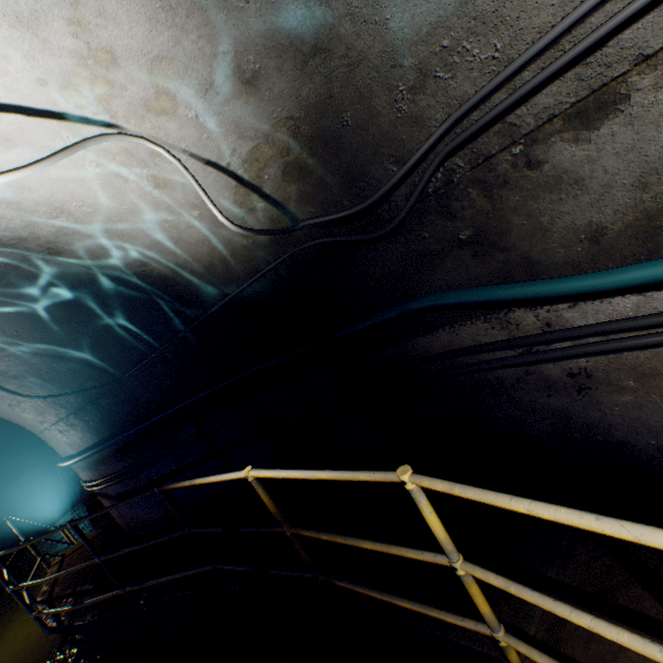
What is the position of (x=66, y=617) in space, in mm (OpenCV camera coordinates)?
(-3473, 3740, 4417)

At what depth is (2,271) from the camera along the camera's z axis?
3057mm

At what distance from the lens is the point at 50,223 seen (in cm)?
270

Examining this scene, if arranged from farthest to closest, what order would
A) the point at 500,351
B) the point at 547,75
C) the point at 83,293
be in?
1. the point at 83,293
2. the point at 500,351
3. the point at 547,75

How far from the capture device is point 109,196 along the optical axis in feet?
8.34

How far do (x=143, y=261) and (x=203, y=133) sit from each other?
161cm

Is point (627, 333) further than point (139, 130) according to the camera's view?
No

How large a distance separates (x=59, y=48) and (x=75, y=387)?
4.18 m

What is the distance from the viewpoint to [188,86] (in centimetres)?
184

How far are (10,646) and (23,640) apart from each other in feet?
1.21

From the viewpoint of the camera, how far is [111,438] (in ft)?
15.6

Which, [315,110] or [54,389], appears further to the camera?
[54,389]

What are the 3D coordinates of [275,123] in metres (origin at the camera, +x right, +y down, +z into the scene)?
(-0.33, -1.23, 2.01)

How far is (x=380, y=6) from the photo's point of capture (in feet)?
4.77

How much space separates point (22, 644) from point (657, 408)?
34.2 feet

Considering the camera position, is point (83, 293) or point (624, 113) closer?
point (624, 113)

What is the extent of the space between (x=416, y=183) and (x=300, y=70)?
87 centimetres

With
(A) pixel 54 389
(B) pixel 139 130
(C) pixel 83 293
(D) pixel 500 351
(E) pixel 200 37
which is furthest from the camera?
(A) pixel 54 389

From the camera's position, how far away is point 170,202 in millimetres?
2642

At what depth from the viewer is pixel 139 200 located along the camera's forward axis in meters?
2.61

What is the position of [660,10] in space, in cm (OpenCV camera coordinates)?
(114, -112, 118)

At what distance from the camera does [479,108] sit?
1.65 meters

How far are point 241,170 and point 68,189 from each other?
1.27 meters
